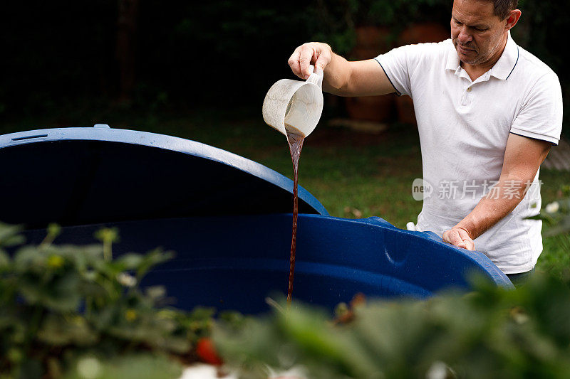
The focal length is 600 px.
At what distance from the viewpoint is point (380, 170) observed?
643 centimetres

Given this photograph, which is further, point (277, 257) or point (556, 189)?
point (556, 189)

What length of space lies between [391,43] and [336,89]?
5740 mm

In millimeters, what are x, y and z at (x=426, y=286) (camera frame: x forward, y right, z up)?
(1584, 371, -256)

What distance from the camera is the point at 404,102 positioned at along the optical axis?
26.0 feet

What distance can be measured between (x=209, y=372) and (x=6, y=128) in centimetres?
844

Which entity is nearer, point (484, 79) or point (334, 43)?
point (484, 79)

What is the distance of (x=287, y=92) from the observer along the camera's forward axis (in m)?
1.68

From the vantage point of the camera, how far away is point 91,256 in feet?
2.10

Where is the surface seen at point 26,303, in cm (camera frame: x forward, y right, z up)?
(66, -28, -12)

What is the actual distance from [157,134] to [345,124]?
694 cm

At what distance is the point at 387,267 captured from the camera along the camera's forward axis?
173cm

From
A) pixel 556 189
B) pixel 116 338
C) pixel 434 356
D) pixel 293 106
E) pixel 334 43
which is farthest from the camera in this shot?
pixel 334 43

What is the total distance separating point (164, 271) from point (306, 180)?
4.13 m

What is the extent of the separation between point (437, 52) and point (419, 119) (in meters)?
0.24

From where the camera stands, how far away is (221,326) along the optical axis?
2.34 ft

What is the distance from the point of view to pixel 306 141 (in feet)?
25.8

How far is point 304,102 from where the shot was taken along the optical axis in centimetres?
186

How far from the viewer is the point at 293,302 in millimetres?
1880

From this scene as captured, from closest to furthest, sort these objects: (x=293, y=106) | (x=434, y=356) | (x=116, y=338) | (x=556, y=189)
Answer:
(x=434, y=356), (x=116, y=338), (x=293, y=106), (x=556, y=189)

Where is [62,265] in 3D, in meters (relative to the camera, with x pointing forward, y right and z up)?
(0.63, -0.23, -0.08)

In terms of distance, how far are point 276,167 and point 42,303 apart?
5.80 m
